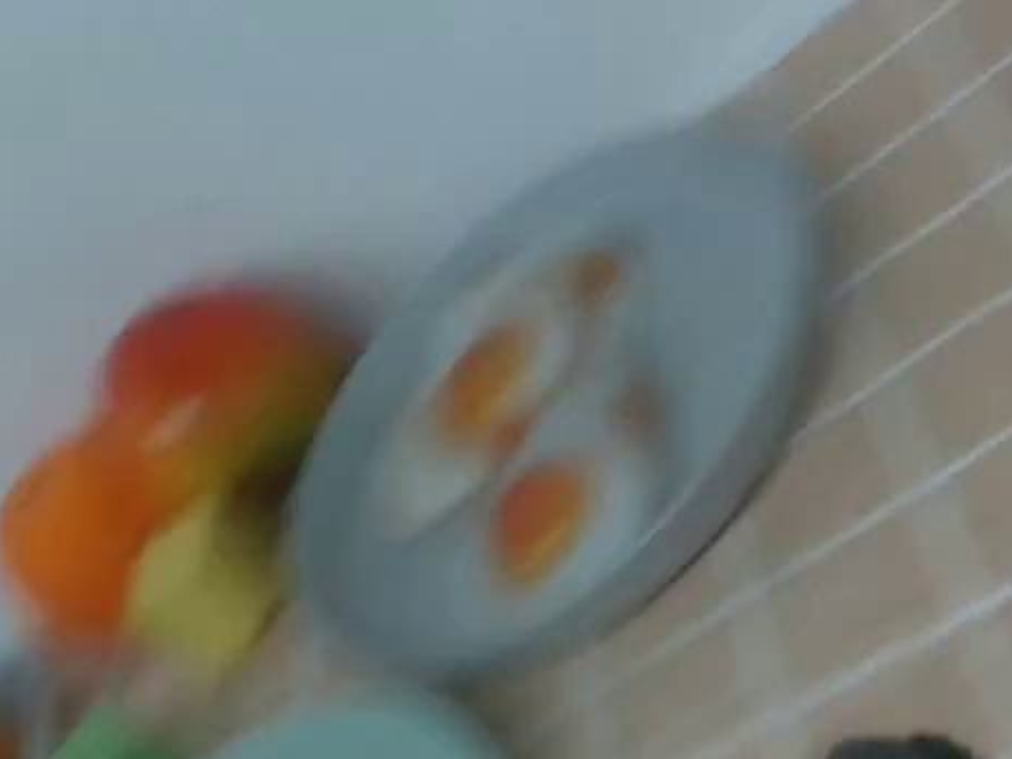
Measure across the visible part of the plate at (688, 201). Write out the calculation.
Real span ≈ 17.8 cm
Edge pixels: (336, 639), (804, 171)
Span in pixels = √((804 - 336)² + (639 - 171)²) = 662 px
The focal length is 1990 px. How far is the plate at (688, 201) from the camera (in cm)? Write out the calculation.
Depth = focal length · real span / span in pixels = 1990 · 17.8 / 662 = 53.5 cm
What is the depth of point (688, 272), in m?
0.547
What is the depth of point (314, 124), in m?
0.616
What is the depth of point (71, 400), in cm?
69.0
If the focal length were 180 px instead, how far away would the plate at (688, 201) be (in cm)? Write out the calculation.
Depth = focal length · real span / span in pixels = 180 · 17.8 / 662 = 4.8 cm
